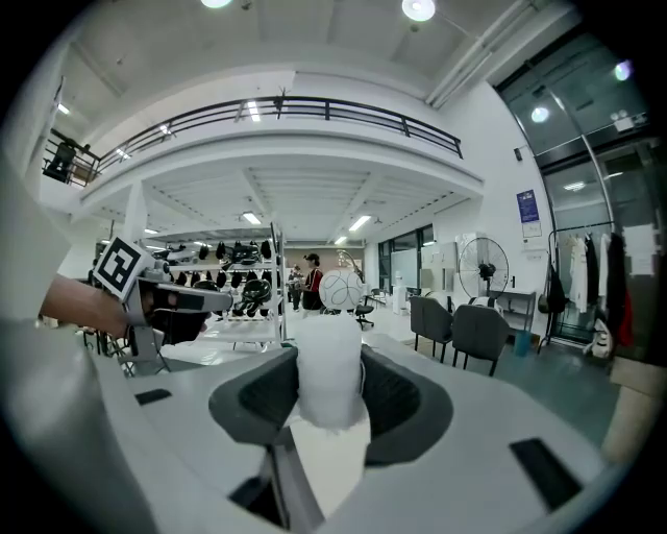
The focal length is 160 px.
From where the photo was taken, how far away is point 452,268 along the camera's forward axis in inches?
93.96

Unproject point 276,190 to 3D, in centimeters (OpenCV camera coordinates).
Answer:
(-101.2, -148.1, 262.0)

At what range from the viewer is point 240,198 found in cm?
273.1

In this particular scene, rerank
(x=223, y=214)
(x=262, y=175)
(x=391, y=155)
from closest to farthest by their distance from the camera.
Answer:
1. (x=391, y=155)
2. (x=262, y=175)
3. (x=223, y=214)

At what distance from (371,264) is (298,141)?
4.829 meters

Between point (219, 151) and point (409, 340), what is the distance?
3901 mm

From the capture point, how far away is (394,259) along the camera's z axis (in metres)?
5.200

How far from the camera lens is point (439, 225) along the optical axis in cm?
306.0

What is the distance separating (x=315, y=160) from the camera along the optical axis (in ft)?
5.125

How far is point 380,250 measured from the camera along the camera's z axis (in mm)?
5618

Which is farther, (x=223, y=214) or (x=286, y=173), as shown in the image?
(x=223, y=214)

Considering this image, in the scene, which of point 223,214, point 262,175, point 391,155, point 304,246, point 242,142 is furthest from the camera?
point 304,246

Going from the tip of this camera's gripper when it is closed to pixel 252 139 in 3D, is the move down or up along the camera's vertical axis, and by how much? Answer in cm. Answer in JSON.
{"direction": "up", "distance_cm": 153.2}

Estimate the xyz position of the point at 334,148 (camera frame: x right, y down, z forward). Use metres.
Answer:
(0.023, -1.375, 1.510)

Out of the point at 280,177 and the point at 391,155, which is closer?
the point at 391,155

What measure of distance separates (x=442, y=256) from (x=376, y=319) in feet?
7.358

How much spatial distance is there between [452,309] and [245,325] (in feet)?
7.738

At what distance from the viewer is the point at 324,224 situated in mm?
4753

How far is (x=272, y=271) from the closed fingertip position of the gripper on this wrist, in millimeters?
1516

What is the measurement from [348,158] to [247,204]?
248.3 cm

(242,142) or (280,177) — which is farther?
(280,177)

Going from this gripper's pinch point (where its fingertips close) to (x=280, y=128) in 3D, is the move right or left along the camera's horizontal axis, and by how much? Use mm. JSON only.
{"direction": "left", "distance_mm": 543}

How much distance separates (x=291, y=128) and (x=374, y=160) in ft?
3.288

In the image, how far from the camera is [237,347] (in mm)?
2089

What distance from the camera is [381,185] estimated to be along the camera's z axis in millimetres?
2572

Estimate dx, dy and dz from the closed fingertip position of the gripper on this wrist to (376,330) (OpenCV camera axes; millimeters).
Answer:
(983, 1233, 3147)

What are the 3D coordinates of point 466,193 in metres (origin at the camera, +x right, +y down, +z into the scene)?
(2.250, -1.302, 2.011)
